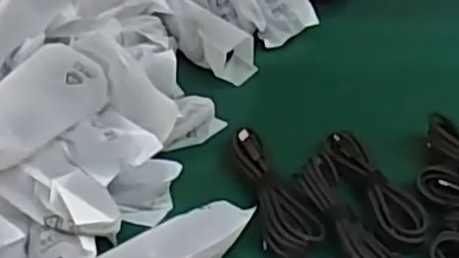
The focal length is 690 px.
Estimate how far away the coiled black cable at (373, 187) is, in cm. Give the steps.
Opposite edges: (325, 141), (424, 242)
True span ≈ 10.0 cm
Span in pixels = √((424 - 325)² + (242 - 141)²) = 141 px
Distance from the camera = focal length × true span / span in pixels = 690 × 10.0 / 141 = 48.9 cm
